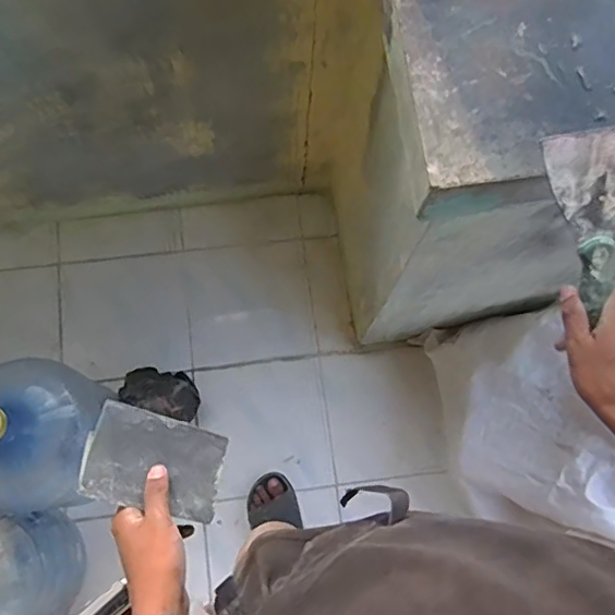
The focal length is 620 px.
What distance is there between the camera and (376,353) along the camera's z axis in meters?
1.487

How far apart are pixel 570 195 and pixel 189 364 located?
3.498 ft

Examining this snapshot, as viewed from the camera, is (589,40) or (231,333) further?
(231,333)

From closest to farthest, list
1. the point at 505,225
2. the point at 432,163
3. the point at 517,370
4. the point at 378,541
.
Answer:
1. the point at 378,541
2. the point at 432,163
3. the point at 505,225
4. the point at 517,370

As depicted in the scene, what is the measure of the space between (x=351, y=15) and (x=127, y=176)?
0.647 m

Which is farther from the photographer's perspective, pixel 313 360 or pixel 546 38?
pixel 313 360

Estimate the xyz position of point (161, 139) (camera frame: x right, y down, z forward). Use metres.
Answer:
(-0.301, -0.348, 1.273)

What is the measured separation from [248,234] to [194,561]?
779mm

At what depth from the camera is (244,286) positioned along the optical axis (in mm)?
1498

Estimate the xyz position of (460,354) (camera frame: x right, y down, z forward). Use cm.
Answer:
(33.5, 10.4, 134.6)

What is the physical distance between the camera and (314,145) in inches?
55.33

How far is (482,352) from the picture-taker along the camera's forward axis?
1321mm

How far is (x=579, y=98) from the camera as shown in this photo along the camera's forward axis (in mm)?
610

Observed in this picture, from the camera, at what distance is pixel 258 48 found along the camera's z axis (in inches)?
42.08

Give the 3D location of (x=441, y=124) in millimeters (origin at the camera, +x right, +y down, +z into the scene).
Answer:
(128, -175, 590)

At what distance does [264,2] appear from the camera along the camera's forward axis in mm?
972

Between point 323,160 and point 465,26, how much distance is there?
2.944 feet

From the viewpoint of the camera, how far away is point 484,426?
1265 millimetres

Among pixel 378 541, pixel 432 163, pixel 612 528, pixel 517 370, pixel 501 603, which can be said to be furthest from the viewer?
pixel 517 370

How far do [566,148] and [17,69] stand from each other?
2.977 ft

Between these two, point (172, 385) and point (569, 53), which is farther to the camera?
point (172, 385)

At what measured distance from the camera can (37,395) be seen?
1054 mm

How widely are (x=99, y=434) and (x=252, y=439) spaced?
897mm
